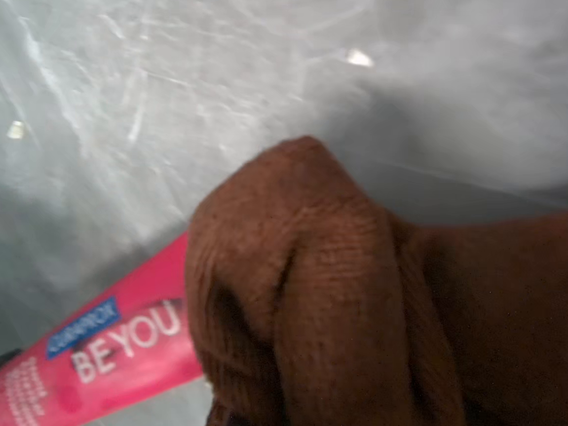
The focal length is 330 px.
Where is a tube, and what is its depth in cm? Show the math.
Position in the image: (120, 352)
Edges: (54, 330), (113, 411)
Span in the image = sqrt((113 - 54)**2 + (411 - 330)**2) = 100 px
True span ~ 3.4 cm
Depth = focal length * true span / span in the image = 330 * 3.4 / 100 = 11.2 cm
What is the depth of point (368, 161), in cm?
9.2
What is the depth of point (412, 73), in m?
0.086
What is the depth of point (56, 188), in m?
0.158
